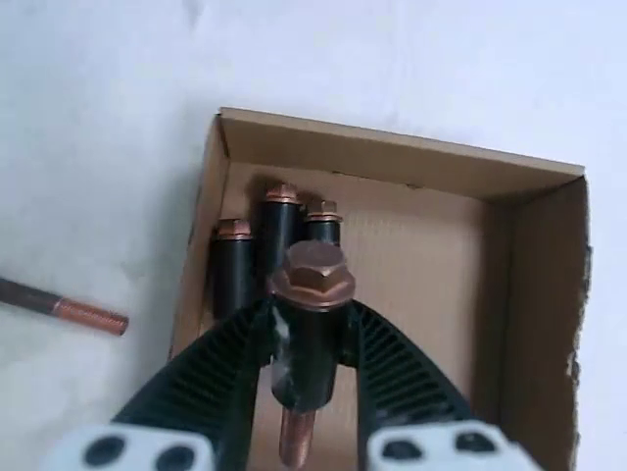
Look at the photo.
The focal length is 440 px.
> I'd like to know the width of the copper-coloured flanged bolt at x=314, y=280.
[A] 1.2 inches
[B] 0.8 inches
B
> Compare the depth of the cardboard box at x=464, y=239 and the copper-coloured flanged bolt at x=314, y=280. Which is farther?
[A] the copper-coloured flanged bolt
[B] the cardboard box
B
